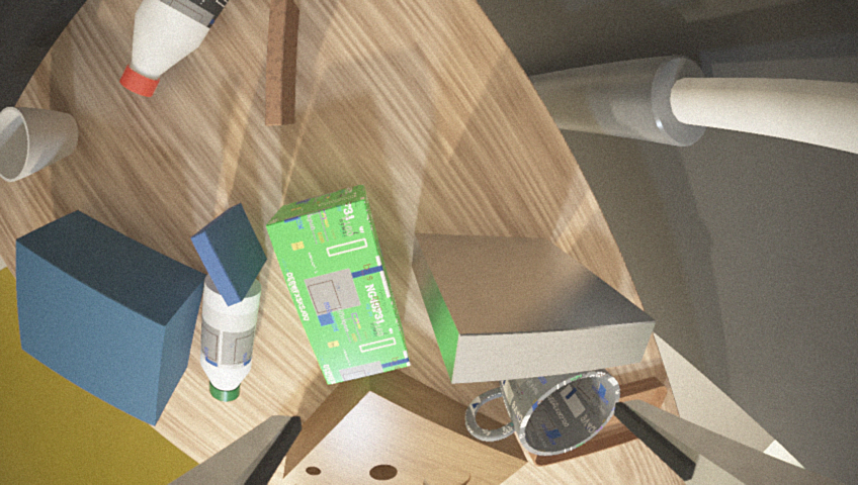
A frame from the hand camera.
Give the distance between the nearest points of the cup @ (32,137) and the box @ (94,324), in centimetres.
4.2
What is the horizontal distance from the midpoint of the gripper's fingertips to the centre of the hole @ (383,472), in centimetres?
23.7
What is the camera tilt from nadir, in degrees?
21
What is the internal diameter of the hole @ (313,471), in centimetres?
1.5
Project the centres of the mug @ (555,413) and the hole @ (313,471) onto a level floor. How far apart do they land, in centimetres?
24.3
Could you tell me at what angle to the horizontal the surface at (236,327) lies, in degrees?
30
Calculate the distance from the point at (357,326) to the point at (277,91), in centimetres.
16.8
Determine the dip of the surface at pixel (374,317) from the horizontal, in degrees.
0
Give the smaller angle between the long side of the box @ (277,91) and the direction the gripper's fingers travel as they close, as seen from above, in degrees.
87
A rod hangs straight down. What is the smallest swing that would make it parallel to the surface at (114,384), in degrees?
90
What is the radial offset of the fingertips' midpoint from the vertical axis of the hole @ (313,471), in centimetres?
24.6
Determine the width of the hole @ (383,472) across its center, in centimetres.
2.8
